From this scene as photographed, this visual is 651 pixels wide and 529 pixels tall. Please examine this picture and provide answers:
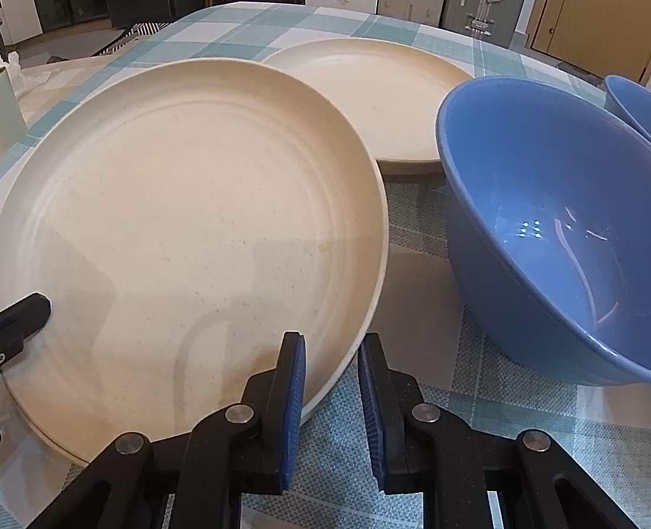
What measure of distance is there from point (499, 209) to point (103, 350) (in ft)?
0.723

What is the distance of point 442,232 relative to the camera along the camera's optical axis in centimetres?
21.7

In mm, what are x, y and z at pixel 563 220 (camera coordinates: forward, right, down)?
(200, 155, -28)

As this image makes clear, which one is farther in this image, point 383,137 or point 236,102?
point 383,137

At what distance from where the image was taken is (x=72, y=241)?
157 mm

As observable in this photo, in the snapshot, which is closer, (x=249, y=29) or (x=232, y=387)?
(x=232, y=387)

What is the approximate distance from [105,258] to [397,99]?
0.900ft

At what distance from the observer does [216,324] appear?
14.6cm

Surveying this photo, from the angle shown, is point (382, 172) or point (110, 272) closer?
point (110, 272)

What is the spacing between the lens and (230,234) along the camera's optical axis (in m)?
0.164

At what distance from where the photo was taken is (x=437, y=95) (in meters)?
0.312

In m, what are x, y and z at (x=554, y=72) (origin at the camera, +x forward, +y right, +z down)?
(0.420, 0.353, -0.294)

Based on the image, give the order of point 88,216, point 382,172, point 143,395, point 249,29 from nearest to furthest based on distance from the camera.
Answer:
point 143,395 → point 88,216 → point 382,172 → point 249,29

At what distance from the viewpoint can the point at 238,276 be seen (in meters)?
0.156

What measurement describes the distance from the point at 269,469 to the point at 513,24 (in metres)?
2.138

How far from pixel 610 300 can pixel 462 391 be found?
0.114m

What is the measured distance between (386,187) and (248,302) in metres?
0.131

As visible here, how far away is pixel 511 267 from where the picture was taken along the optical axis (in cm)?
9.1

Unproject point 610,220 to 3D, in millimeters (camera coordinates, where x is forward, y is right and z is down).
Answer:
(181, 185, -27)

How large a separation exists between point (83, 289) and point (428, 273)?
18.3cm

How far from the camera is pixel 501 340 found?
0.420ft

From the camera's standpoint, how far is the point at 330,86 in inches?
12.15

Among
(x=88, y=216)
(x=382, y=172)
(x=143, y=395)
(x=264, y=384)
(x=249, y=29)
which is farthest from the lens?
(x=249, y=29)
